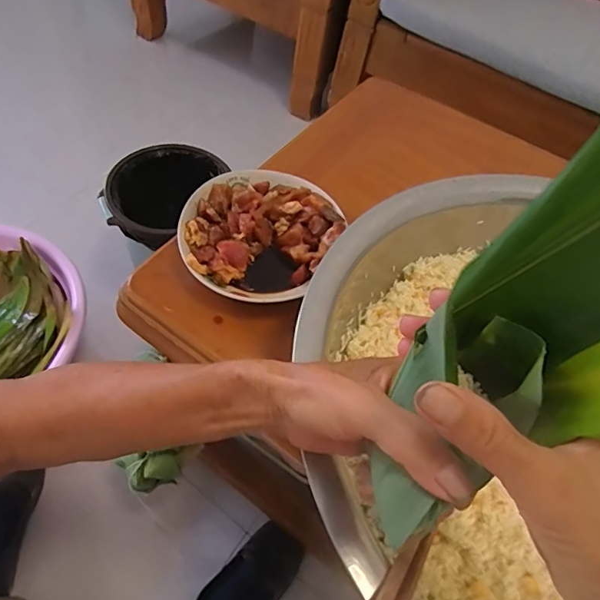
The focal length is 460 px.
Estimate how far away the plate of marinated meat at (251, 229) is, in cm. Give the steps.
Opposite edges: (177, 225), (347, 225)
Actual size ≈ 18.3 cm
Size in pixels = 347 - 177 = 170 px
Depth = focal length × actual size / size in pixels = 460 × 18.3 / 170 = 49.5 cm
